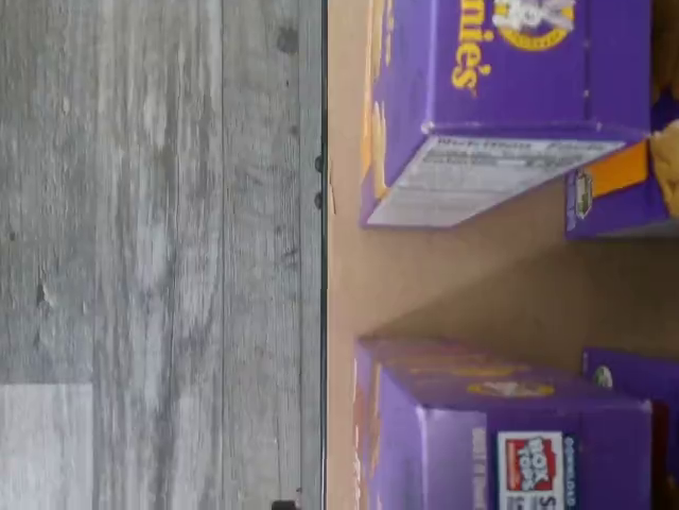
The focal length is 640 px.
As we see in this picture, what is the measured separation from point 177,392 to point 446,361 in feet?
0.75

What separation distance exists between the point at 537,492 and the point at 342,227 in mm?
217

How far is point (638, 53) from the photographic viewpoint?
0.424 ft

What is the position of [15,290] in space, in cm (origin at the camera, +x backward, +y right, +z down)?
(-38.2, -19.8, 1.4)

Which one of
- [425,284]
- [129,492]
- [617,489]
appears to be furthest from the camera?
[129,492]

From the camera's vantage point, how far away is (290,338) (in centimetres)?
39.0

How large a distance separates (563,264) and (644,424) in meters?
0.21

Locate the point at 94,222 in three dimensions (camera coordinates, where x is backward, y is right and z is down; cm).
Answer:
(-38.6, -15.2, -2.6)

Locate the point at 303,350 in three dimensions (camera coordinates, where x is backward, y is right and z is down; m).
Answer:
(-0.390, -0.027, 0.051)

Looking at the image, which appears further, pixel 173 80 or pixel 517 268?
pixel 173 80

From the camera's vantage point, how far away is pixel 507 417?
12.3 centimetres

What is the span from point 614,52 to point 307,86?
28.9cm

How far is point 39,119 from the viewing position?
0.39 m

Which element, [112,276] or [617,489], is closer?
[617,489]

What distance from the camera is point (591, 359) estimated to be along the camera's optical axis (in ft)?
1.03

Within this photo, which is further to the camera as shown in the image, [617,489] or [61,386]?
[61,386]

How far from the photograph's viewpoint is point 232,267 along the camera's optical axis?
39.0 centimetres

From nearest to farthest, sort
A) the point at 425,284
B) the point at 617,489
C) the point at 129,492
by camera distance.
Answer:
the point at 617,489 → the point at 425,284 → the point at 129,492

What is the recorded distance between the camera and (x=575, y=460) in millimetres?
123

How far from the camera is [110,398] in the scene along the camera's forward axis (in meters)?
0.38

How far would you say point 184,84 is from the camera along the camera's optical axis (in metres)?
0.39

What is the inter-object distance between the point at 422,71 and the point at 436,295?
0.660 feet

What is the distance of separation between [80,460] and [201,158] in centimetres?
19.3
